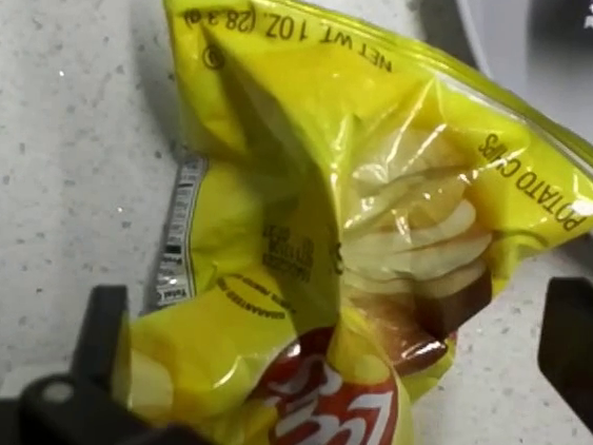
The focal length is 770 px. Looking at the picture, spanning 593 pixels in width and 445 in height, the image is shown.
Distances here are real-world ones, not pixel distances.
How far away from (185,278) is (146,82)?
0.06 m

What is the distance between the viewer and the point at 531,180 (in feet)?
0.63

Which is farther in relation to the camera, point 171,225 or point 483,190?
point 171,225

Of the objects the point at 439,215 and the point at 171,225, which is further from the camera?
the point at 171,225

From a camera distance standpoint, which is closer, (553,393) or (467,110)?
(467,110)

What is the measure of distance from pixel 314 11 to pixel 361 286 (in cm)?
6.8

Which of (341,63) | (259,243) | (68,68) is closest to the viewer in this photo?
(341,63)

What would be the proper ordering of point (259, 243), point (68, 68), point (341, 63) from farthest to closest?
point (68, 68) → point (259, 243) → point (341, 63)

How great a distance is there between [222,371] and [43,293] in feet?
0.29

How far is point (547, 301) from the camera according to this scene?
16.3cm

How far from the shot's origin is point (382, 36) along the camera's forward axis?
0.19 metres

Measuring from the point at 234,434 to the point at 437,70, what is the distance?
0.10 metres

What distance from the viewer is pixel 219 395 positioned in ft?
0.60

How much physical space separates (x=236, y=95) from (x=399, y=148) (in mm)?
43

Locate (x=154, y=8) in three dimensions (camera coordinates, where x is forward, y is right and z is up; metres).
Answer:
(0.225, -0.042, 0.063)

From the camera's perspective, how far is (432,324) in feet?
0.66

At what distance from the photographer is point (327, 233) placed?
18.3cm

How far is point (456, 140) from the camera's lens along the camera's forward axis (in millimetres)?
189

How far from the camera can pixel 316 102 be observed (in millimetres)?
180

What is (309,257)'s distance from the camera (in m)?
0.19

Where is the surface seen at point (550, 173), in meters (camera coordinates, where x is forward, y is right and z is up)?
(0.193, 0.059, 0.012)

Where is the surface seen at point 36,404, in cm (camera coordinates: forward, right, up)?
(10.5, -3.7, -2.6)

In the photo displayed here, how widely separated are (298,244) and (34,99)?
99 millimetres
